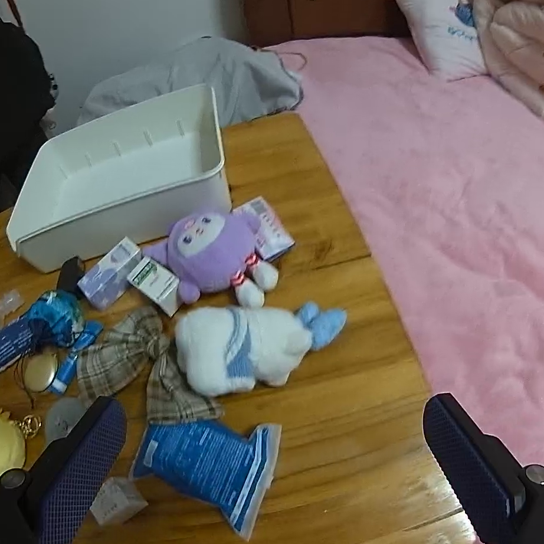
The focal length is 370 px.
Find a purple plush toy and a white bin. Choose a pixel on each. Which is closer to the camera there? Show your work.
Purple plush toy: pixel (207, 248), depth ≈ 34.6 cm
White bin: pixel (125, 174), depth ≈ 52.6 cm
Depths: 34.6 < 52.6
Closer to the camera: purple plush toy
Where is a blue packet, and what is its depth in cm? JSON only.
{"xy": [223, 469], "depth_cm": 25.7}
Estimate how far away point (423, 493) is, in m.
0.265
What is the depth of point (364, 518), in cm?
26.1
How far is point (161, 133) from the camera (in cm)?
54.2
